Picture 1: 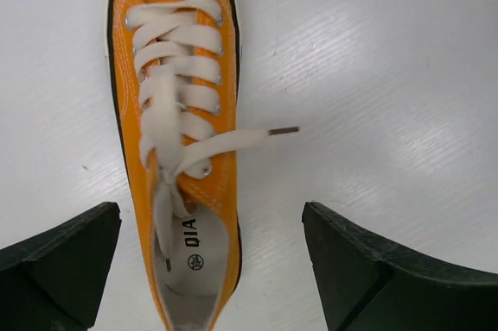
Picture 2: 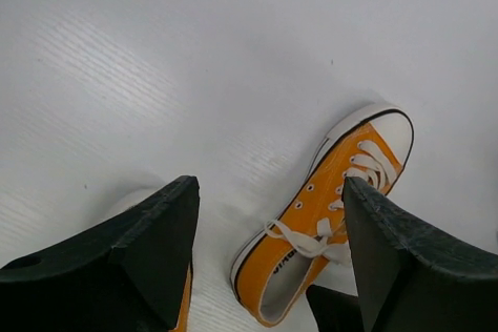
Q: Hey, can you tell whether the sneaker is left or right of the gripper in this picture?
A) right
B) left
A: A
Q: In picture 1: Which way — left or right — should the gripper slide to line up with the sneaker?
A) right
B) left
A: B
